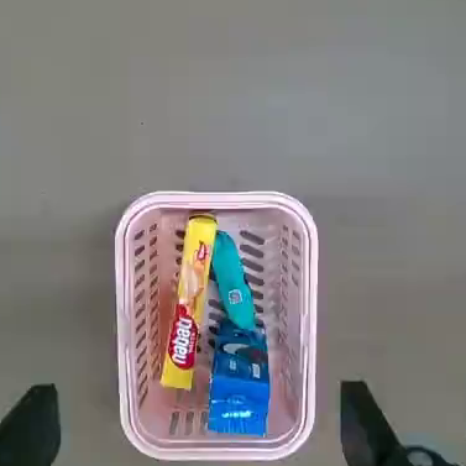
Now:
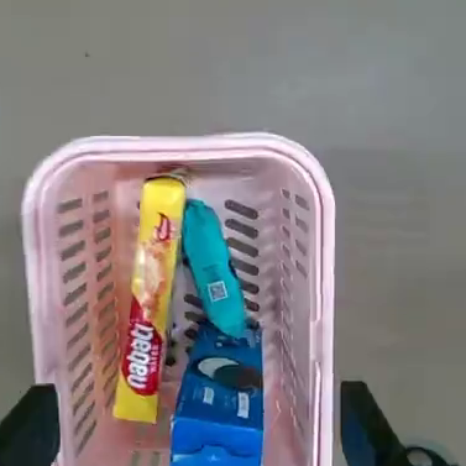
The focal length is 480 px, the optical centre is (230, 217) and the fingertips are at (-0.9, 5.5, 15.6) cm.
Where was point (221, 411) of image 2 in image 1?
[242, 374]
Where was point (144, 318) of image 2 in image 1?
[186, 313]
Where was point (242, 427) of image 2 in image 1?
[257, 382]
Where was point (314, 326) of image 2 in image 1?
[304, 319]
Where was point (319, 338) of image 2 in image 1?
[307, 327]
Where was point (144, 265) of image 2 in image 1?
[187, 276]
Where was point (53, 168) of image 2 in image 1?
[136, 212]
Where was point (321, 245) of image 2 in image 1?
[309, 264]
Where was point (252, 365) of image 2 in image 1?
[260, 348]
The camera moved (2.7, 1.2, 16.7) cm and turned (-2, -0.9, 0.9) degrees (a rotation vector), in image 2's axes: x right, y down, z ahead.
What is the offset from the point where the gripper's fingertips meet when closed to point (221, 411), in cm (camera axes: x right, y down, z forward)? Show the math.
Same point in image 1: (242, 374)
Lens distortion: small
Without the rotation = (242, 374) rotated by (2, 0.9, -0.9) degrees = (252, 355)
Parallax in y = 355 - 411 = -56 px
Pixels from centre = 355 - 217 = 138 px
Depth = (focal length * move down - pixels from centre * move ahead) / parallax = (480 * 1.2 - 138 * 16.7) / (-56) = (576 - 2304.6) / (-56) = -1728.6 / (-56) = 30.9 cm
Right of the camera = (x - centre x) * depth / focal length = (221 - 230) * 30.9 / 480 = -0.6 cm
Down from the camera = (y - centre y) * depth / focal length = (411 - 217) * 30.9 / 480 = 12.5 cm
From the fingertips = (right, down, depth) - fingertips = (-0.6, 12.5, 30.9) - (-0.9, 5.5, 15.6) = (0.3, 7.0, 15.3) cm
Would closing now pinch that exact spot? no
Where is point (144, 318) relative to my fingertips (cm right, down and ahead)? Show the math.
Same point in image 1: (186, 313)
Lens distortion: small
Without the rotation = (186, 313) rotated by (2, 0.9, -0.9) degrees = (195, 296)
Parallax in x = 195 - 144 = 51 px
Pixels from centre = 195 - 230 = -35 px
Depth = (focal length * move right - pixels from centre * move ahead) / parallax = (480 * 2.7 - (-35) * 16.7) / 51 = (1296 - (-584.5)) / 51 = 1880.5 / 51 = 36.9 cm
Right of the camera = (x - centre x) * depth / focal length = (144 - 230) * 36.9 / 480 = -6.6 cm
Down from the camera = (y - centre y) * depth / focal length = (318 - 217) * 36.9 / 480 = 7.8 cm
From the fingertips = (right, down, depth) - fingertips = (-6.6, 7.8, 36.9) - (-0.9, 5.5, 15.6) = (-5.7, 2.3, 21.3) cm
Would closing now pinch that exact spot? no
